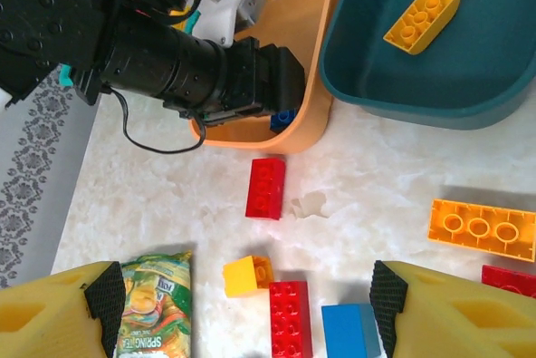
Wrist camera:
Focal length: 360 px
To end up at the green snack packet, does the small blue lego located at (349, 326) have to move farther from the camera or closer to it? Farther.
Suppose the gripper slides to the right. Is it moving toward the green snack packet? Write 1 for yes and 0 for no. 0
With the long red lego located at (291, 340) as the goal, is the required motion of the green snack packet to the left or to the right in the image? Right.
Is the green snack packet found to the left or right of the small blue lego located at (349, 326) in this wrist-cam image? Left.
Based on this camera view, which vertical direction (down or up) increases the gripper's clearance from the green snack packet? Up.
